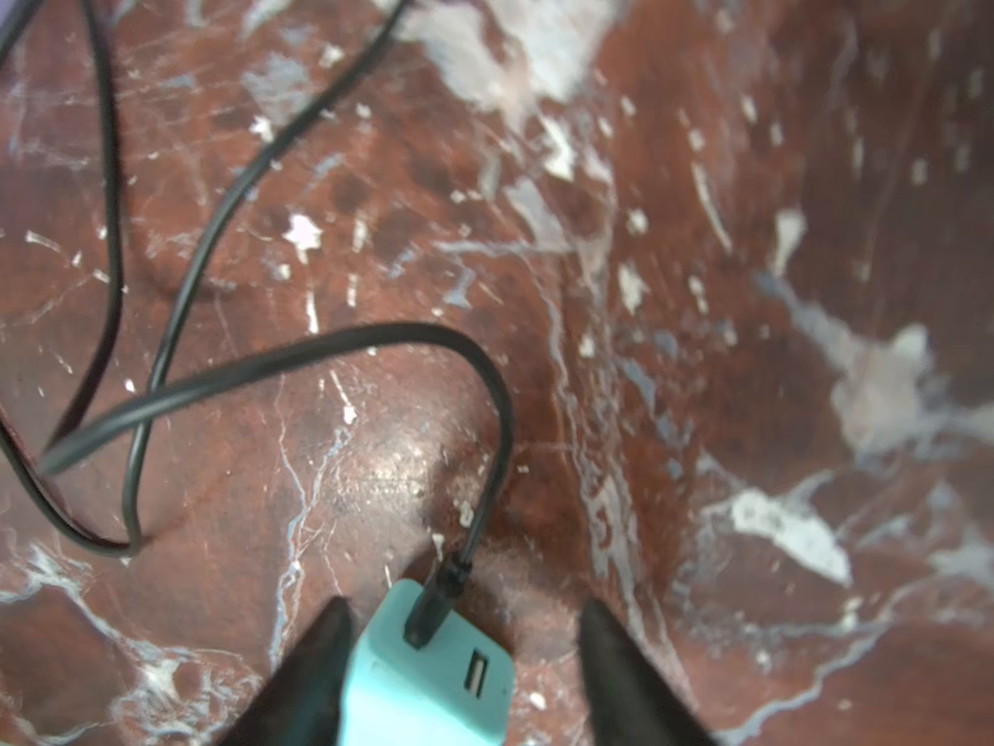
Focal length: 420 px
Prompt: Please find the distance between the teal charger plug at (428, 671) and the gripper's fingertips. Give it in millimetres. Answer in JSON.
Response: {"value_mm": 17}

